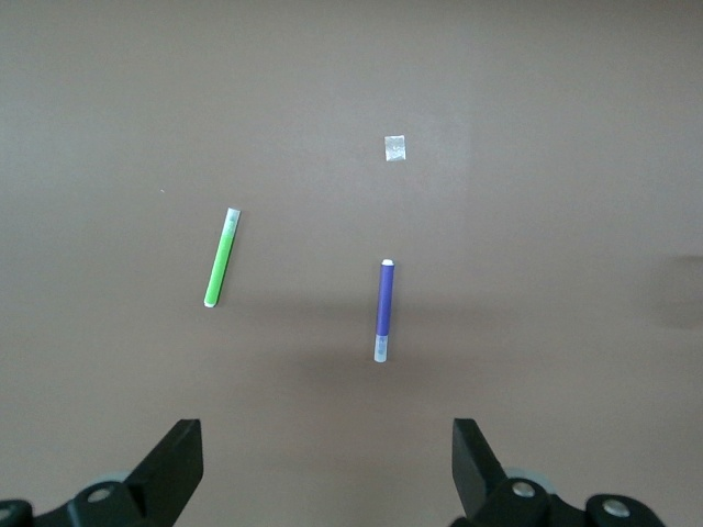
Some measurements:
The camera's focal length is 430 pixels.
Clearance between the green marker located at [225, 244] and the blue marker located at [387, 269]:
18.8 centimeters
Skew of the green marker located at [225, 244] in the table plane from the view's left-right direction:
74°
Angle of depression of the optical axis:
83°
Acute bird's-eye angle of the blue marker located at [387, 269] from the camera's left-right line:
86°
